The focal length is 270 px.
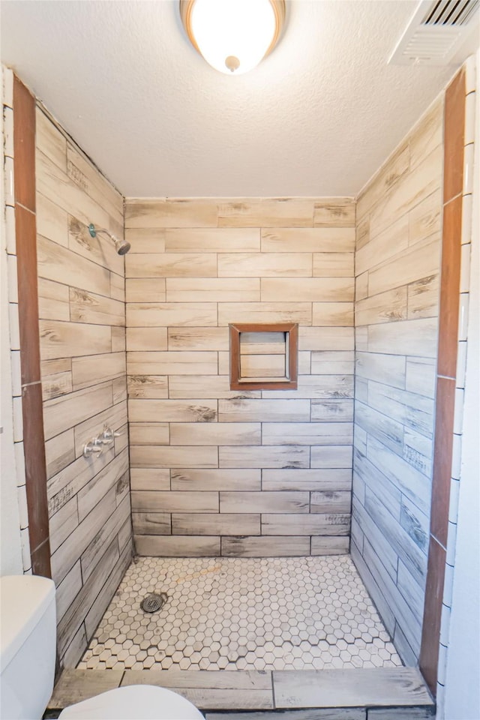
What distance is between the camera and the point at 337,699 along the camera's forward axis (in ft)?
3.25

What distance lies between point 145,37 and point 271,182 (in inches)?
33.2

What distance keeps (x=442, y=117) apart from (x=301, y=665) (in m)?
2.21

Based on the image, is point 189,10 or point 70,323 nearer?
point 189,10

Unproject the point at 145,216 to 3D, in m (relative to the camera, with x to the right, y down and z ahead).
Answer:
(-0.57, -0.87, 1.65)

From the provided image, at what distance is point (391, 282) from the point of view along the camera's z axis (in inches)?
50.4

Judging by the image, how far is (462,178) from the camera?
0.87 meters

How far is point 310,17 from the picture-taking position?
2.36 ft

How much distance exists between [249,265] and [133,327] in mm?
807

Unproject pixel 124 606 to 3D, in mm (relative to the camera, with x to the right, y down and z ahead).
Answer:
(-613, 1303, 1444)

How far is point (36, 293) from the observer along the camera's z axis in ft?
3.17

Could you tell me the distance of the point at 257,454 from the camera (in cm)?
171

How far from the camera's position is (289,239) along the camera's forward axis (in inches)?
64.9

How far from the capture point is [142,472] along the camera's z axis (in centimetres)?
173

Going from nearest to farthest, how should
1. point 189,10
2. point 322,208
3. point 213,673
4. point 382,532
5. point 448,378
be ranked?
point 189,10, point 448,378, point 213,673, point 382,532, point 322,208

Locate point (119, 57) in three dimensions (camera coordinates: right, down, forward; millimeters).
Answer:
(-366, -920, 830)

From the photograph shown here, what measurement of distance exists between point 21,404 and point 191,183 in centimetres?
135

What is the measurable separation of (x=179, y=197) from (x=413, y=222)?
4.15 ft

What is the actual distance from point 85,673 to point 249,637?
68 cm

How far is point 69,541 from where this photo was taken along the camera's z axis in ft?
3.77

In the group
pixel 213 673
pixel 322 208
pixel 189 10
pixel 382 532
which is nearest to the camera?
pixel 189 10

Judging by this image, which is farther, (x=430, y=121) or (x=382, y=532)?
(x=382, y=532)

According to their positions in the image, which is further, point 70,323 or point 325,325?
point 325,325
